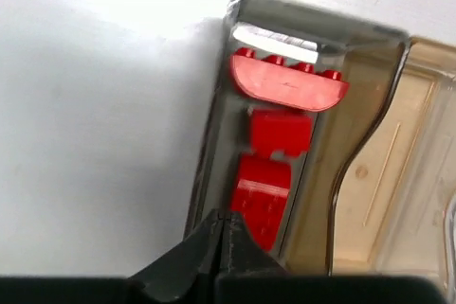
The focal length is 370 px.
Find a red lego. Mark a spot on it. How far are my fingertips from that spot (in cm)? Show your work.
Where the fingertips would meet: at (225, 218), depth ≈ 14.9 cm
Red lego: at (267, 80), depth ≈ 19.1 cm
Forward = object depth − fingertip depth = 19.1 − 14.9 = 4.2 cm
Right of the fingertips ≈ 2.0 cm
Down from the fingertips ≈ -6.6 cm
Total distance = √(forward² + right² + down²) = √(4.2² + 2.0² + (-6.6)²) = 8.1 cm
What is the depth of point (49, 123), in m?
0.213
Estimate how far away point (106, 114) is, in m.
0.217
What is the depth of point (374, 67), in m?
0.185
